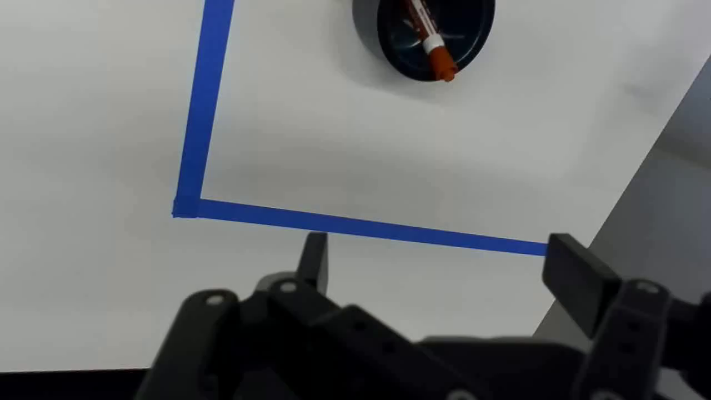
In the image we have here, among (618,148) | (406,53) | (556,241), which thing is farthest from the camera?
(618,148)

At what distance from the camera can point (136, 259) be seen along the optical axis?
459 millimetres

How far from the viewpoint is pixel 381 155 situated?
18.93 inches

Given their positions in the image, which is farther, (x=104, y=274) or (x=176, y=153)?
(x=104, y=274)

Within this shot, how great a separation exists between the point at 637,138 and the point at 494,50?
290mm

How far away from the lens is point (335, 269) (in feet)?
1.80

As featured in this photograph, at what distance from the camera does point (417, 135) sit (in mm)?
481

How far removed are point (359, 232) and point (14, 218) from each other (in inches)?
14.31

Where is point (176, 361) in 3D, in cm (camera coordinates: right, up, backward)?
(-3.8, -3.4, -8.6)

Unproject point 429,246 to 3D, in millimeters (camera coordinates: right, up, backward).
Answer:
(102, -63, -577)

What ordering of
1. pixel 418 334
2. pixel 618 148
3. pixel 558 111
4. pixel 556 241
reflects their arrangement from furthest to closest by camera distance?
pixel 418 334 > pixel 618 148 > pixel 558 111 > pixel 556 241

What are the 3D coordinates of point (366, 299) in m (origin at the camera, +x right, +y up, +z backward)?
(0.013, -0.143, -0.593)

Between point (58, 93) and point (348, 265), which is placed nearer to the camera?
point (58, 93)

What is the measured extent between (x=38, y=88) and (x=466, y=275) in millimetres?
564

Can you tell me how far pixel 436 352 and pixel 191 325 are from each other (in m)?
0.06

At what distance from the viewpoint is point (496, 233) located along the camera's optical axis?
0.60 meters

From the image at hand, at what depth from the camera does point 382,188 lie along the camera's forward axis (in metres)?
0.50

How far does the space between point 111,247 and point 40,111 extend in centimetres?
15.4

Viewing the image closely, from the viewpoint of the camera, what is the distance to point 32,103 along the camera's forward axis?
35.8cm

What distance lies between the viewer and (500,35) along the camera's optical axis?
447 millimetres

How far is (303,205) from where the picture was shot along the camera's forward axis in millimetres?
485

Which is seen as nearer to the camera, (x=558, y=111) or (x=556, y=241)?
(x=556, y=241)

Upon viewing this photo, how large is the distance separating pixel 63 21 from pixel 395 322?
0.54m
